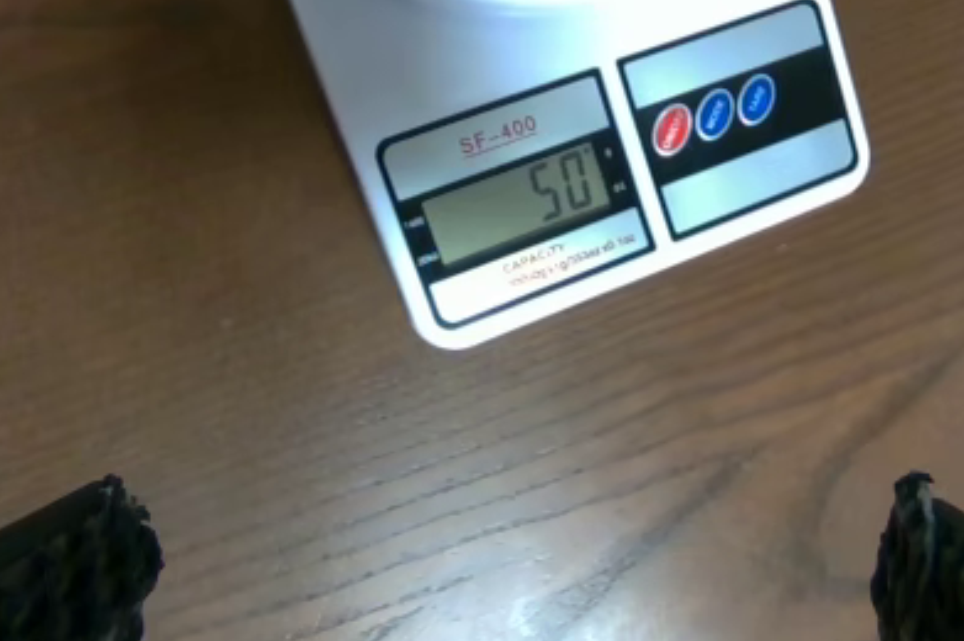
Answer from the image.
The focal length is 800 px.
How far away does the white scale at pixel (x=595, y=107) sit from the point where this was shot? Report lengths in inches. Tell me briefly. Along the camera's viewing axis, the white scale at pixel (x=595, y=107) is 9.0 inches out.
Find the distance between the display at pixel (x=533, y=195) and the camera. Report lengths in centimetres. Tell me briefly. The display at pixel (x=533, y=195) lies at roughly 22.5 centimetres from the camera.
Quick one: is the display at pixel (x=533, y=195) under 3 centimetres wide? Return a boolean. true
